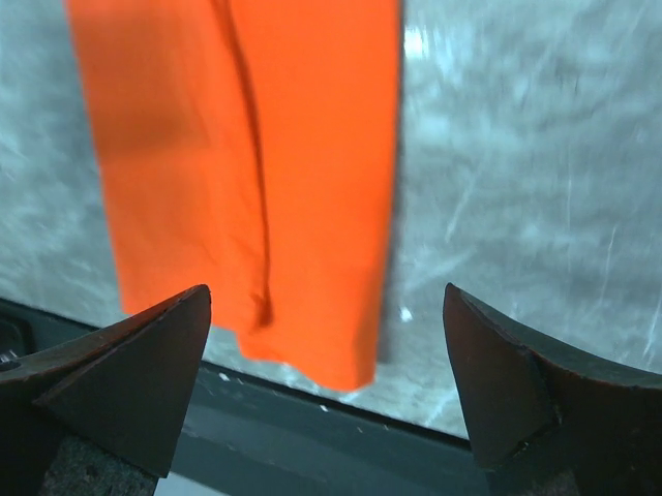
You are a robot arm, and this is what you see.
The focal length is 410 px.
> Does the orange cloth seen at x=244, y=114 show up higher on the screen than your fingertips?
Yes.
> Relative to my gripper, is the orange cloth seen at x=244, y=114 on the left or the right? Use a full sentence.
In this image, the orange cloth seen at x=244, y=114 sits on the gripper's left.
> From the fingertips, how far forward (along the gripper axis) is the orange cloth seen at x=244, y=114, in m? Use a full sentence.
Depth-wise, along the approach, the orange cloth seen at x=244, y=114 lies in front of the fingers by 0.113 m.
